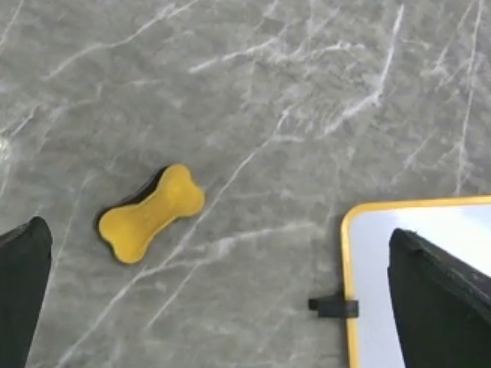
<question>Would moving the gripper 7 cm in its pointing direction leave it still before the yellow bone-shaped eraser at (x=171, y=196)? (Y/N)</question>
<answer>Y.</answer>
<question>What side-to-side motion aligns the claw with the yellow bone-shaped eraser at (x=171, y=196)? In centimeters, please. Roughly is fine.</question>
<answer>About 4 cm to the left, I think.</answer>
